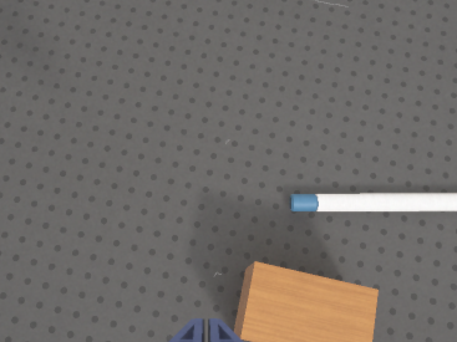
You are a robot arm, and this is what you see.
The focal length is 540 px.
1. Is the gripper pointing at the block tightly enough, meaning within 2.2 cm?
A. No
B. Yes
A
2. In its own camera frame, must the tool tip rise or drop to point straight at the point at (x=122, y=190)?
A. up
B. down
A
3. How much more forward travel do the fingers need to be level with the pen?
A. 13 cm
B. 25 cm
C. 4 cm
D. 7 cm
A
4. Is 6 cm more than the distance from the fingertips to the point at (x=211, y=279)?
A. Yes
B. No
B
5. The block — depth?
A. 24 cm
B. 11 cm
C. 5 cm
A
